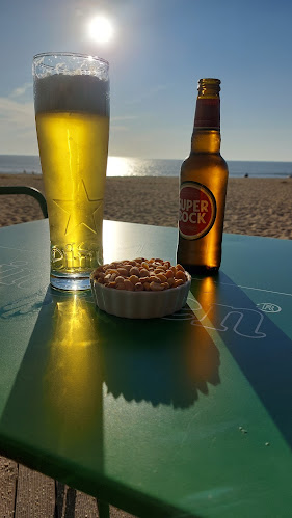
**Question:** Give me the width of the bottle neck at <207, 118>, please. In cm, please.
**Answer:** 2.7 cm

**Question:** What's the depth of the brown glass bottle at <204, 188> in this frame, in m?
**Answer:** 0.700 m

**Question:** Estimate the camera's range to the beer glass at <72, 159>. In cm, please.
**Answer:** 64.5 cm

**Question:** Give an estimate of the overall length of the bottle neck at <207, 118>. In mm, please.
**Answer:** 78 mm

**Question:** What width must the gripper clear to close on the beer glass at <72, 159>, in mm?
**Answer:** 63 mm

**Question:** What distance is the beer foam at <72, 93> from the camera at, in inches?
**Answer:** 24.7 in

